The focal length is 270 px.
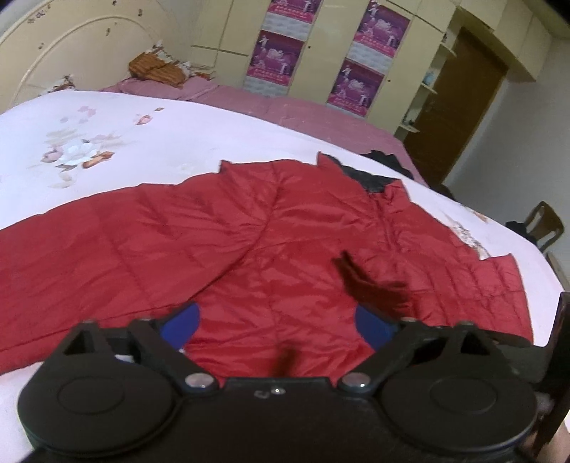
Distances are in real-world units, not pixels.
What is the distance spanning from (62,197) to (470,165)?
3647mm

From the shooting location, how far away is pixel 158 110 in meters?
0.429

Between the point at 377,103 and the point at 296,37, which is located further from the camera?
the point at 377,103

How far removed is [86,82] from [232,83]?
1.471m

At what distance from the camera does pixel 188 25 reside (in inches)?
60.36

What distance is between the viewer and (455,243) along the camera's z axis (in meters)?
0.410

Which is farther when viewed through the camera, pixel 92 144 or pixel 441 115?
pixel 441 115

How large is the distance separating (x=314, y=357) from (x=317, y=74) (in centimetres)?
234.1

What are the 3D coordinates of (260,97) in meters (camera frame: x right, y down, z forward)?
(-0.127, -0.964, 1.588)

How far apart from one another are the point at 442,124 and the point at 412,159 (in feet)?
1.940

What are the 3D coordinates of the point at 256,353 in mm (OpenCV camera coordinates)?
(-16, 79, 176)

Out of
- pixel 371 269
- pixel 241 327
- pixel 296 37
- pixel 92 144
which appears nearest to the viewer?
pixel 241 327

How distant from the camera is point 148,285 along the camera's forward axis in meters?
0.177

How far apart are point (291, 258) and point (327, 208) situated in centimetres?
10.3

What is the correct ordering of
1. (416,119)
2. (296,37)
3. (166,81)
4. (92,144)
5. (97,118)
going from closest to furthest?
(92,144) < (97,118) < (166,81) < (296,37) < (416,119)

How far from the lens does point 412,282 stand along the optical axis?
0.902 feet

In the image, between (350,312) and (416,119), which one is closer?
(350,312)

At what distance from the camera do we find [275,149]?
1.481 feet

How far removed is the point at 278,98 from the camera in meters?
1.614

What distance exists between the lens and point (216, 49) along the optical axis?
1.830 meters

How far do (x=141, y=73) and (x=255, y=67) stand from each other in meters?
1.097

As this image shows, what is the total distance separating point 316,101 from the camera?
211.6cm

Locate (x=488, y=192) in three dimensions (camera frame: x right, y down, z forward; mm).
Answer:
(2328, -547, 2233)
